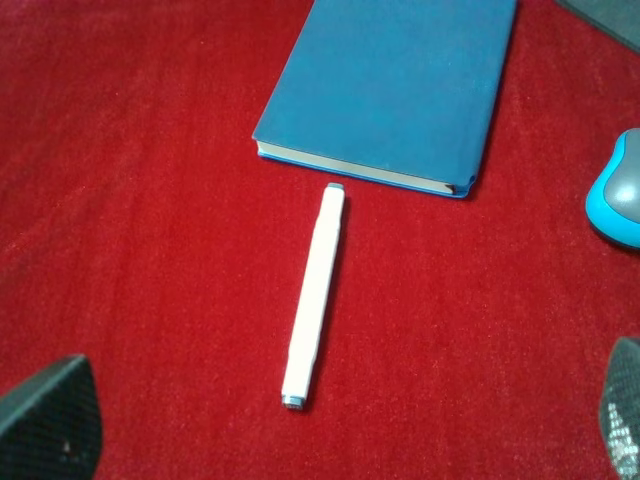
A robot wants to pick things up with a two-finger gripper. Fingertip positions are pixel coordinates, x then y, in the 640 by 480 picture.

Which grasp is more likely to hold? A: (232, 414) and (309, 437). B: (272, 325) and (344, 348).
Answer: B

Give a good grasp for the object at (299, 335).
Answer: [[288, 283], [347, 291]]

